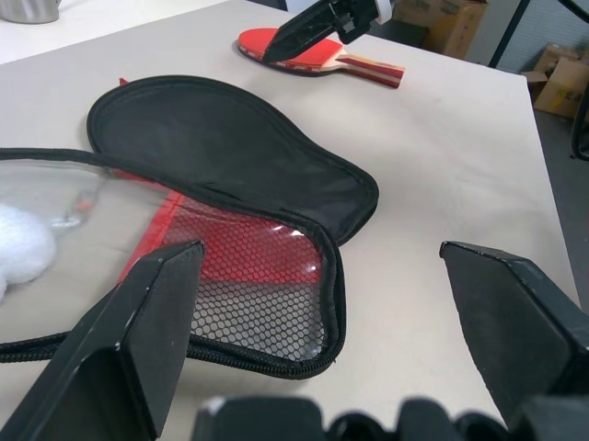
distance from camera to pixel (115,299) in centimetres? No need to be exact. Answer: 7 cm.
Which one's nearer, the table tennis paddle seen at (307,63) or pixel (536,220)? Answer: Pixel (536,220).
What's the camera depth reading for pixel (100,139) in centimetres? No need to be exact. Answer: 30 cm.
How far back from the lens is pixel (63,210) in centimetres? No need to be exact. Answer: 25 cm.
